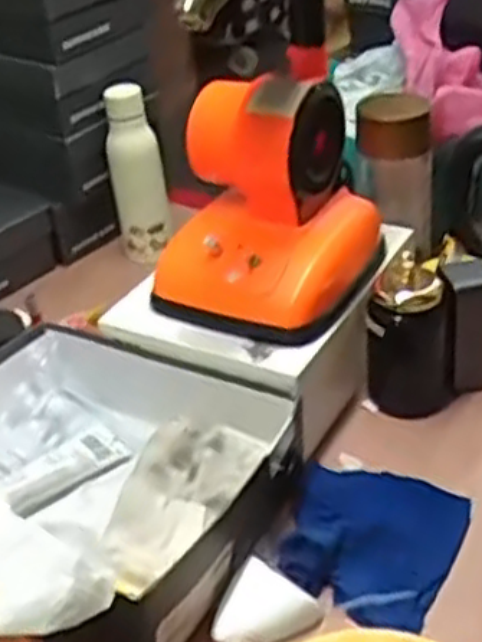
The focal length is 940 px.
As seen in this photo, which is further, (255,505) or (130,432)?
(130,432)

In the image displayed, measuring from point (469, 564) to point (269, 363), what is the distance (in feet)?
0.77

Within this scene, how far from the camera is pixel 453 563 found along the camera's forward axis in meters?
0.80

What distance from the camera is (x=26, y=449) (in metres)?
0.91

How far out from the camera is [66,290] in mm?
1225

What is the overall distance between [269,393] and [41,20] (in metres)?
0.52

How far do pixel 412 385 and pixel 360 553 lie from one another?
0.25m

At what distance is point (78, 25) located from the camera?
1069 millimetres

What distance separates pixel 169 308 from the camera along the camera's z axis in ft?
3.02

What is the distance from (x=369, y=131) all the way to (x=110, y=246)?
0.39 meters

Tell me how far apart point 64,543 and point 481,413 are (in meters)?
0.48

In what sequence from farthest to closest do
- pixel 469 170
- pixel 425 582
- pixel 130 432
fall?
1. pixel 469 170
2. pixel 130 432
3. pixel 425 582

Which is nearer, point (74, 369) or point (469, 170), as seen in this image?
point (74, 369)

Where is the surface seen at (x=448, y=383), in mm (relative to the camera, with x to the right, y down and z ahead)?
(208, 62, 969)

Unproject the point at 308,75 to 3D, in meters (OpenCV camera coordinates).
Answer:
(0.068, -0.246, 0.932)

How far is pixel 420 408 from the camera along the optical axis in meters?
1.01

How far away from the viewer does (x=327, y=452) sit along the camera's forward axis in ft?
3.03

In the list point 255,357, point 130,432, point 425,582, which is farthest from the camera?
point 130,432

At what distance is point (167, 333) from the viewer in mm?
906

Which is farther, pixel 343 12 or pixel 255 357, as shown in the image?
pixel 343 12

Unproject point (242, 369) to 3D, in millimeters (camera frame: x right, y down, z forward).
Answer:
(1, 43, 871)

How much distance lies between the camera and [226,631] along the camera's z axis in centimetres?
75.1

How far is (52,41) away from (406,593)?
704 millimetres
